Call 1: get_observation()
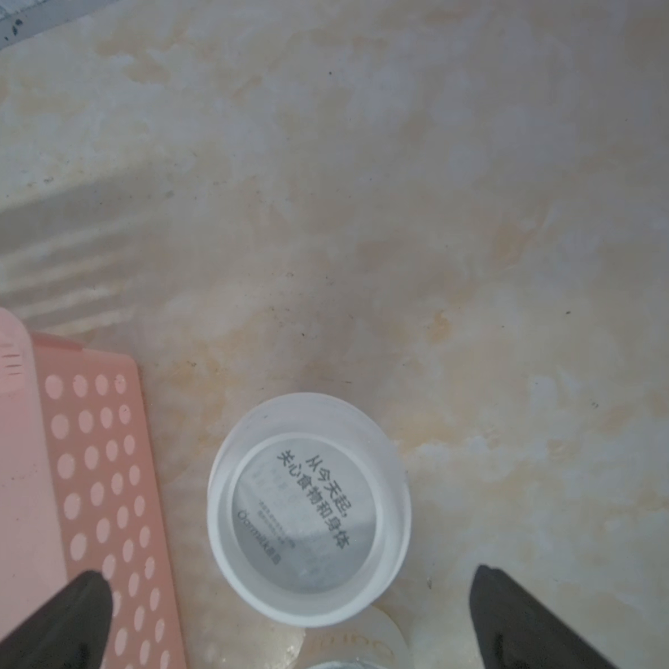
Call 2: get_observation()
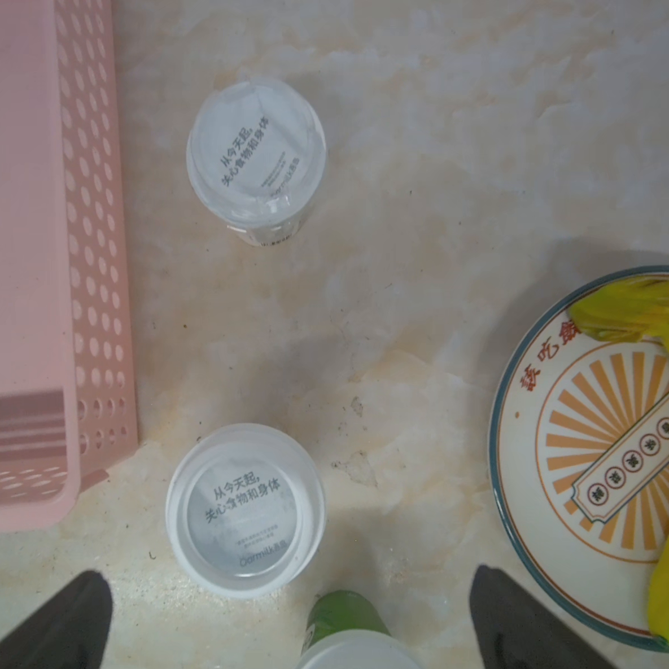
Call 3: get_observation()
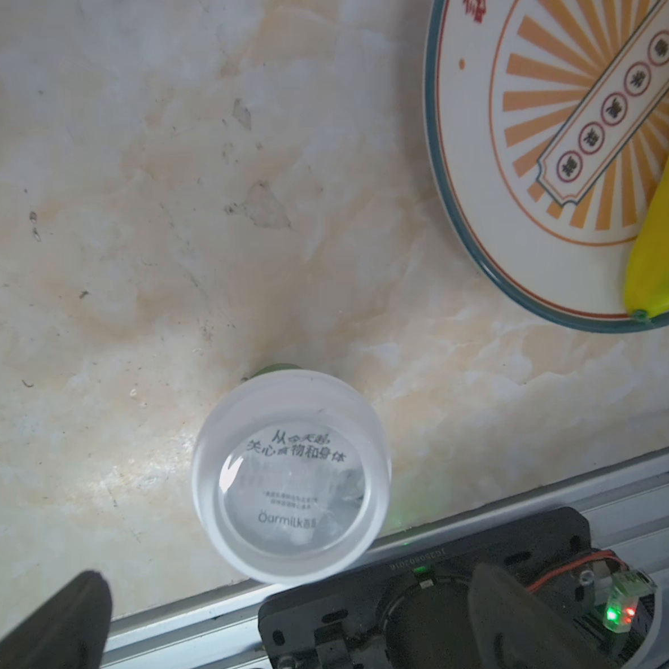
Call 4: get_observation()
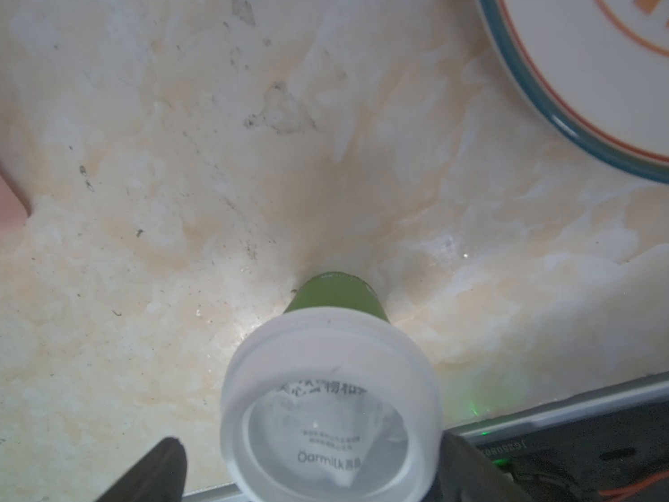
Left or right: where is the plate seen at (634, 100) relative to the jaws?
right
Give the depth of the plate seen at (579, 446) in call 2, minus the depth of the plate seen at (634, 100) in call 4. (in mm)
125 millimeters
